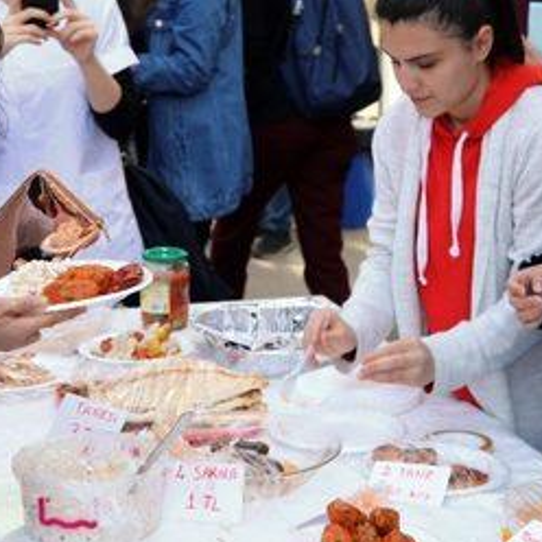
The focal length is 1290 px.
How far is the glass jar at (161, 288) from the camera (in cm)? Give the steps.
Endpoints: (175, 247), (175, 330)
True span ≈ 16.3 cm
Span in the image = 330 - 247 = 83 px
Distance = focal length * true span / span in the image = 1290 * 16.3 / 83 = 253.3 cm
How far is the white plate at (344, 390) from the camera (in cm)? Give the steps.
Endpoints: (283, 382), (427, 395)
True span ≈ 24.9 cm
Span in the image = sqrt((427 - 283)^2 + (395 - 382)^2) = 145 px
Distance = focal length * true span / span in the image = 1290 * 24.9 / 145 = 221.5 cm
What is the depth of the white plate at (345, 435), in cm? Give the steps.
Endpoints: (276, 431), (404, 434)
True span ≈ 20.3 cm
Span in the image = sqrt((404 - 276)^2 + (434 - 431)^2) = 128 px
Distance = focal length * true span / span in the image = 1290 * 20.3 / 128 = 204.6 cm
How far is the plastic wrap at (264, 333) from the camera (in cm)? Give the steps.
Endpoints: (192, 309), (320, 309)
True span ≈ 24.6 cm
Span in the image = 320 - 192 = 128 px
Distance = focal length * true span / span in the image = 1290 * 24.6 / 128 = 247.9 cm
